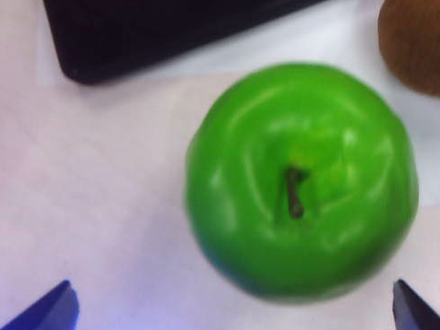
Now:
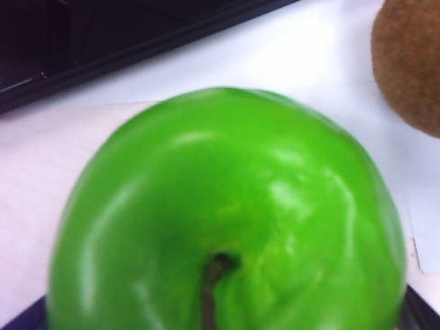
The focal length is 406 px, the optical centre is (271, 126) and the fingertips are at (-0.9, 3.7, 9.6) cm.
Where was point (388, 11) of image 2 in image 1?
[389, 0]
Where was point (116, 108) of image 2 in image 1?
[186, 80]
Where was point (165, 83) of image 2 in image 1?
[223, 62]
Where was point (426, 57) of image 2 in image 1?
[413, 28]
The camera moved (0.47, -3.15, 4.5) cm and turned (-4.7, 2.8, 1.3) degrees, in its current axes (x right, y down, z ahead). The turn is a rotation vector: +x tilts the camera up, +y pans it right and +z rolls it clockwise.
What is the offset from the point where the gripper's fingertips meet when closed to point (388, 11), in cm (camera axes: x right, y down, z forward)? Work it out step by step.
Same point in image 1: (389, 0)
Lens distortion: small
Corrected for the turn = (389, 0) rotated by (4.7, -2.8, -1.3) degrees = (368, -38)
Shift in y = -38 - 11 = -49 px
Pixels from centre = -38 - 126 = -164 px
Depth = (focal length * move down - pixels from centre * move ahead) / shift = (406 * (-3.15) - (-164) * 4.5) / (-49) = (-1278.9 - (-738)) / (-49) = -540.9 / (-49) = 11.0 cm
Right of the camera = (x - centre x) * depth / focal length = (388 - 271) * 11.0 / 406 = 3.2 cm
Down from the camera = (y - centre y) * depth / focal length = (11 - 126) * 11.0 / 406 = -3.1 cm
Offset = (right, down, depth) - fingertips = (3.2, -3.1, 11.0) - (-0.9, 3.7, 9.6) = (4.1, -6.8, 1.4) cm
Between the fingers? no
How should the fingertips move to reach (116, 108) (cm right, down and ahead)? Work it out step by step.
Same point in image 1: (186, 80)
Lens distortion: small
Corrected for the turn = (186, 80) rotated by (4.7, -2.8, -1.3) degrees = (162, 47)
Shift in y = 47 - 108 = -61 px
Pixels from centre = 47 - 126 = -79 px
Depth = (focal length * move down - pixels from centre * move ahead) / shift = (406 * (-3.15) - (-79) * 4.5) / (-61) = (-1278.9 - (-355.5)) / (-61) = -923.4 / (-61) = 15.1 cm
Right of the camera = (x - centre x) * depth / focal length = (116 - 271) * 15.1 / 406 = -5.8 cm
Down from the camera = (y - centre y) * depth / focal length = (108 - 126) * 15.1 / 406 = -0.7 cm
Offset = (right, down, depth) - fingertips = (-5.8, -0.7, 15.1) - (-0.9, 3.7, 9.6) = (-4.9, -4.4, 5.5) cm
Between the fingers? no
